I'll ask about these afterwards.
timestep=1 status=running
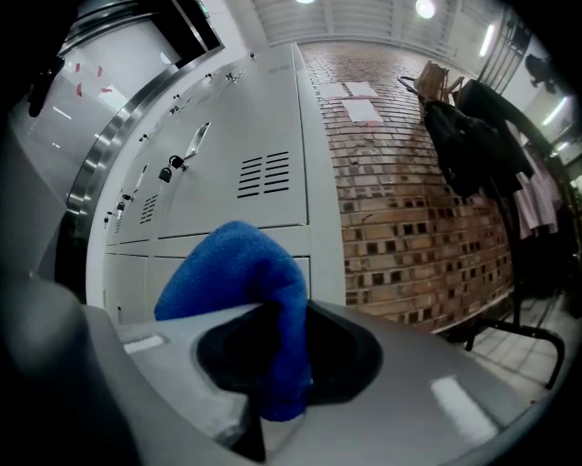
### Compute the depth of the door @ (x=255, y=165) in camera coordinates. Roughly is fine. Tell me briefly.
17 centimetres, roughly.

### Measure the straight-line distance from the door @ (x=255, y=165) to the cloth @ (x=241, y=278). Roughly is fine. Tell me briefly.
~14 centimetres

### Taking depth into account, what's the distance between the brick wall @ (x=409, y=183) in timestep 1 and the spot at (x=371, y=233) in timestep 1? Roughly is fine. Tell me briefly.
About 35 centimetres apart.

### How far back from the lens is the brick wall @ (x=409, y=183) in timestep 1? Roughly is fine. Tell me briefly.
53 centimetres, roughly.

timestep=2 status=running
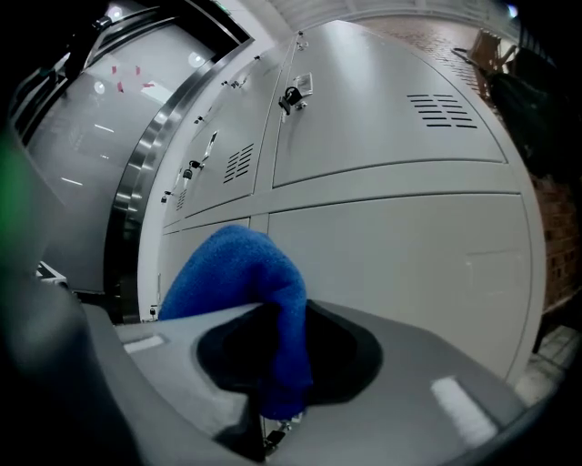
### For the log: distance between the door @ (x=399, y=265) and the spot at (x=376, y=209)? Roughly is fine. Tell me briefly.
About 5 centimetres apart.

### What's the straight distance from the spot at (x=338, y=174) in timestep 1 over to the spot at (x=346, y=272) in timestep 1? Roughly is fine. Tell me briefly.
~45 centimetres

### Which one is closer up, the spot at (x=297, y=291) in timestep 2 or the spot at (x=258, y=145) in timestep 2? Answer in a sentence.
The spot at (x=297, y=291) in timestep 2 is closest.

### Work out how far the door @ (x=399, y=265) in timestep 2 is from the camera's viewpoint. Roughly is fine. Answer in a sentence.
Its depth is about 8 centimetres.

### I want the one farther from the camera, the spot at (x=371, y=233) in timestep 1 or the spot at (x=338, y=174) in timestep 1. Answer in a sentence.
The spot at (x=338, y=174) in timestep 1 is more distant.

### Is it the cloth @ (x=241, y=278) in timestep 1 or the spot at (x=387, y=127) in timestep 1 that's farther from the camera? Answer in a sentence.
That would be the spot at (x=387, y=127) in timestep 1.

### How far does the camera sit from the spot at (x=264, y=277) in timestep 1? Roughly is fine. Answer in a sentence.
The depth is 10 centimetres.

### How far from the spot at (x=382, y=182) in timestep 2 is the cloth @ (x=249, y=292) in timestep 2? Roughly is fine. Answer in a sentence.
That's roughly 14 centimetres.

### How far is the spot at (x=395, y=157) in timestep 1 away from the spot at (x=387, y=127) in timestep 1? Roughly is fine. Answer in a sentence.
They're about 26 centimetres apart.

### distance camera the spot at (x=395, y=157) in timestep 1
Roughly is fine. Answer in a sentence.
I'd say 57 centimetres.

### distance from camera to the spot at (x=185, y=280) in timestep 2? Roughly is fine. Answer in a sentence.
It's roughly 8 centimetres from the lens.

